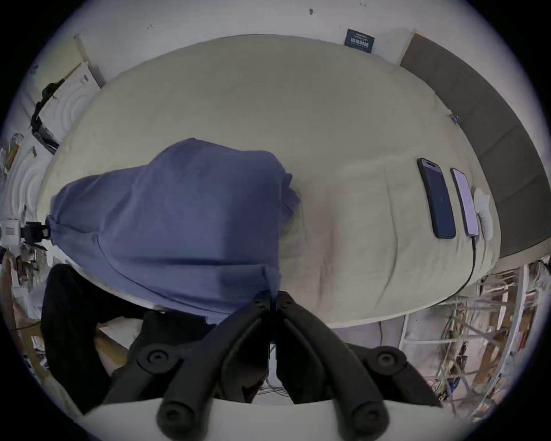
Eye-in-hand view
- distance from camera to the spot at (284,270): 6 in
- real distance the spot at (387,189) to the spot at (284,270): 7 in
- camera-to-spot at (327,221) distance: 7 in
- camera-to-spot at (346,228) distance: 7 in
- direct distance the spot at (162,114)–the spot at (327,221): 14 in
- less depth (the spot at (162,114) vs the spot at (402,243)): the spot at (402,243)
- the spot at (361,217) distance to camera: 7 in
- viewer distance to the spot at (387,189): 8 in
